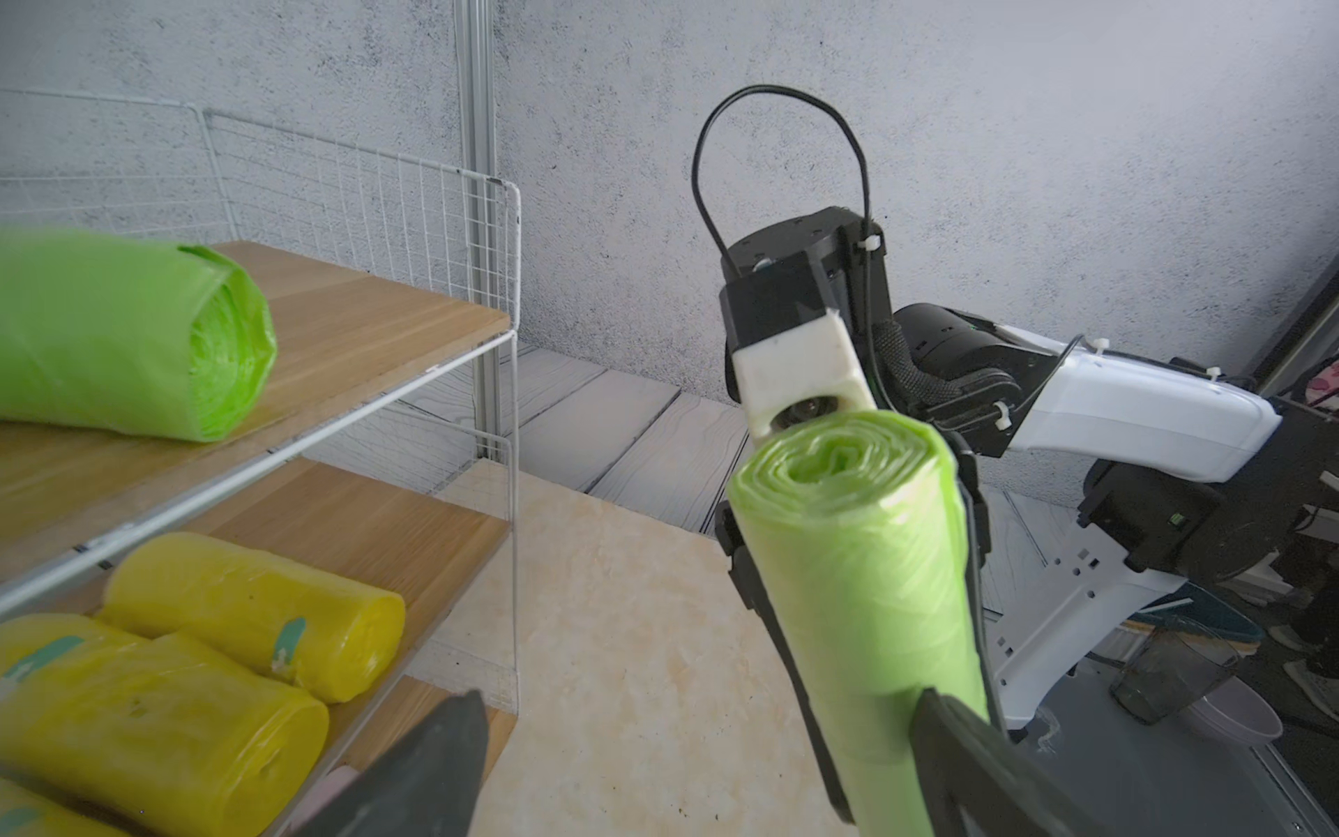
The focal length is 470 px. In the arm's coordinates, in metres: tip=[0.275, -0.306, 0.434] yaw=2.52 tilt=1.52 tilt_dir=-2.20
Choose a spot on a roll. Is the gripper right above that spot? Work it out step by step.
Roll: pixel (863, 579)
Where the gripper would land: below the picture
Offset right in the picture ≈ 0.026 m
Offset up in the picture ≈ 0.005 m
Picture right, in the arm's axes = (cos(yaw), sin(yaw)) = (cos(2.52), sin(2.52)) = (-0.813, 0.582)
Picture up, in the arm's axes = (-sin(yaw), cos(yaw)) = (-0.582, -0.813)
Move = offset right × picture right + offset up × picture up = 0.026 × (-0.813, 0.582) + 0.005 × (-0.582, -0.813) = (-0.024, 0.011) m
New position = tip + move = (0.275, -0.306) + (-0.024, 0.011) = (0.251, -0.295) m
Distance to move = √((-0.024)² + 0.011²) = 0.026 m
Lined up (within 0.02 m)? 0.026 ≥ 0.02, so no
